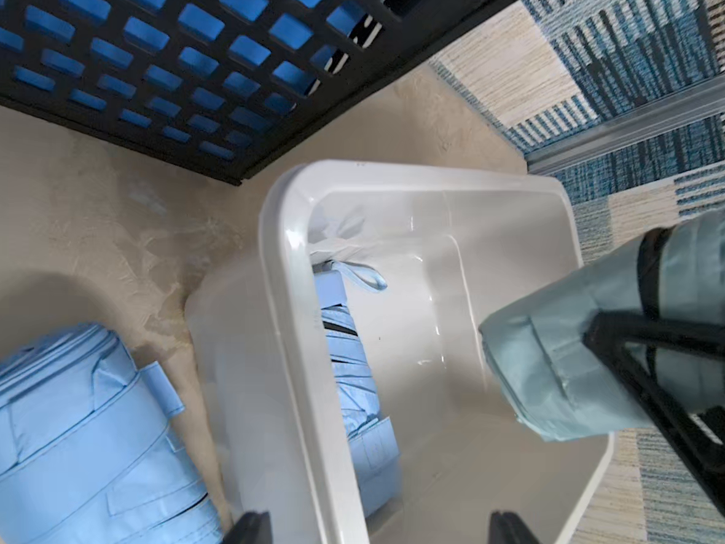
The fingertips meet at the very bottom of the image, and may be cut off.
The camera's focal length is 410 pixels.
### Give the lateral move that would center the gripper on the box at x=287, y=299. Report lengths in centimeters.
The lateral move that lines the hand up with the box at x=287, y=299 is 3.1 centimeters left.

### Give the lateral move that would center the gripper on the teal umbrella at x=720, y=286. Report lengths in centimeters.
The lateral move that lines the hand up with the teal umbrella at x=720, y=286 is 12.9 centimeters right.

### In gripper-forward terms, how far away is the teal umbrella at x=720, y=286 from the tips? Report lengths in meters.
Only counting the approach direction, the teal umbrella at x=720, y=286 is forward of the fingertip plane by 0.080 meters.

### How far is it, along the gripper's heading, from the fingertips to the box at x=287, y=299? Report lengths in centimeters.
Ignoring sideways offset, the box at x=287, y=299 is ahead of the fingertips along the gripper's pointing direction by 5.5 centimeters.

